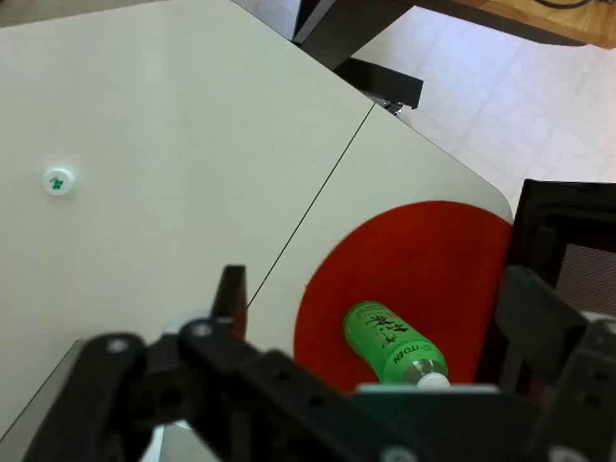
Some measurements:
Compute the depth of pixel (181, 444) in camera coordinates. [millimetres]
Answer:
Somewhere near 546mm.
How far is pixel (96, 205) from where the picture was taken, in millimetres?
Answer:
Around 537mm.
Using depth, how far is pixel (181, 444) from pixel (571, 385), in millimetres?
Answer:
Around 544mm.
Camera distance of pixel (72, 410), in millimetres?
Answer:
Pixel (72, 410) sits about 86mm away.
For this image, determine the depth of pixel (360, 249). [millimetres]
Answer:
Looks like 621mm.
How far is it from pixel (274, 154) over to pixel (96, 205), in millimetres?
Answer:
~219mm
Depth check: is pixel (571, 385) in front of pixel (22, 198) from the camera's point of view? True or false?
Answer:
True.
